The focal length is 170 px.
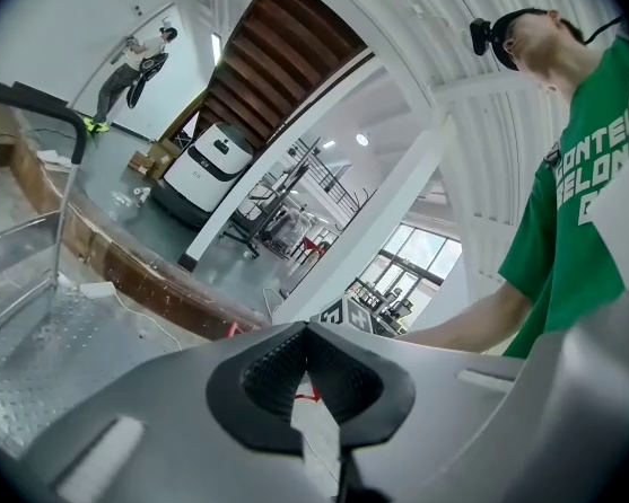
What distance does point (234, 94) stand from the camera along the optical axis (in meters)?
1.65

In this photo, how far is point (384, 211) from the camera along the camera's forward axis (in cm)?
119.3

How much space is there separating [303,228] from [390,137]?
4.52m

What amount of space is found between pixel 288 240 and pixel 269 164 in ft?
9.06

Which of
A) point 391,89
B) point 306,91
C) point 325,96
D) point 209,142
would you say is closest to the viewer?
point 325,96

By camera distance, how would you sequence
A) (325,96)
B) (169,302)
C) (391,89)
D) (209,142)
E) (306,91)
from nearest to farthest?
(169,302) < (325,96) < (209,142) < (306,91) < (391,89)

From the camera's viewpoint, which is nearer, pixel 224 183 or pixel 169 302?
pixel 169 302

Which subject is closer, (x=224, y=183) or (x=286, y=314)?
(x=286, y=314)

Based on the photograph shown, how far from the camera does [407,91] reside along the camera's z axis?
1.08 metres

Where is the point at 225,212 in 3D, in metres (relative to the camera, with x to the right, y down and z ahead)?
(-0.568, -0.245, 0.998)

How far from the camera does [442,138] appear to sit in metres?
1.21

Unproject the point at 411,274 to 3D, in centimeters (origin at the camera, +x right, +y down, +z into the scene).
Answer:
(355.7, 88.1, 586.6)

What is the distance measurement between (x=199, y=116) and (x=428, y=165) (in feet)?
10.65

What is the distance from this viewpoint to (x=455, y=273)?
4624mm

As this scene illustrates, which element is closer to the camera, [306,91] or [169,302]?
[169,302]

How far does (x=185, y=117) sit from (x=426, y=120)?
10.281ft

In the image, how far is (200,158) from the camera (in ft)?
4.13

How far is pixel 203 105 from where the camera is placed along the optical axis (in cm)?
178.8

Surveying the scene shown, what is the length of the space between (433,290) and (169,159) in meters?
7.08

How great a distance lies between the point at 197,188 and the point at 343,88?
1515mm

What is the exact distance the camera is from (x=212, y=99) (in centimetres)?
173.5

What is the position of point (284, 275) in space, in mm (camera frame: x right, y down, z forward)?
(-469, 378, 2617)

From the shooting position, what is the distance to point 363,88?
3.98 meters
